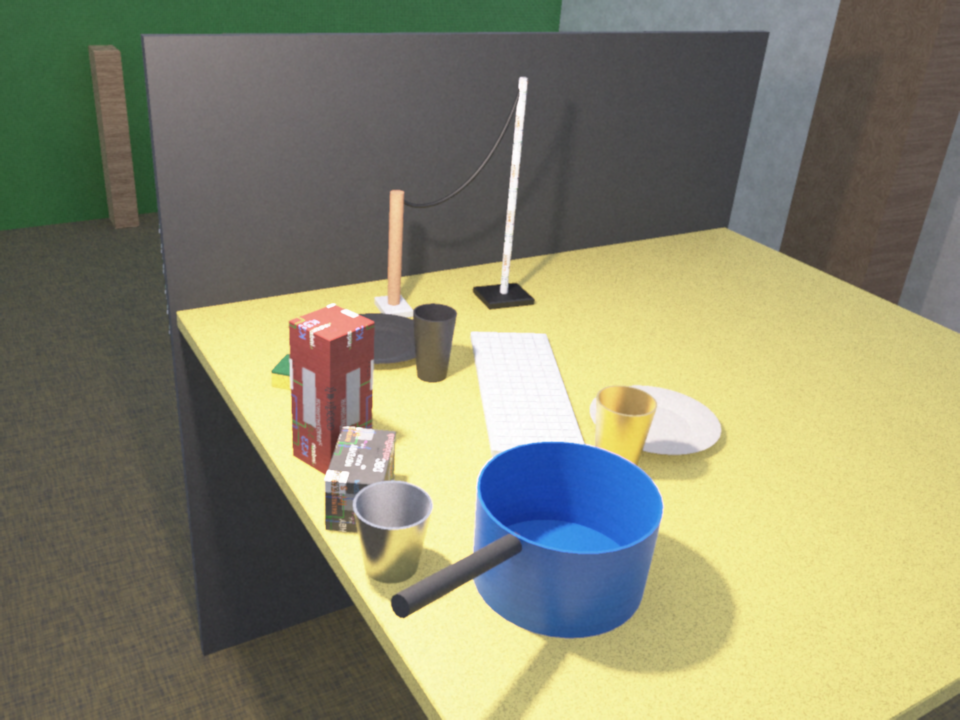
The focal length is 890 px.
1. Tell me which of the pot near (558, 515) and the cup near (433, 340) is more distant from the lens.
The cup.
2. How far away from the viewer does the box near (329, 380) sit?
106.9 centimetres.
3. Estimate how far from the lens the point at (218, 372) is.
135.5 centimetres.
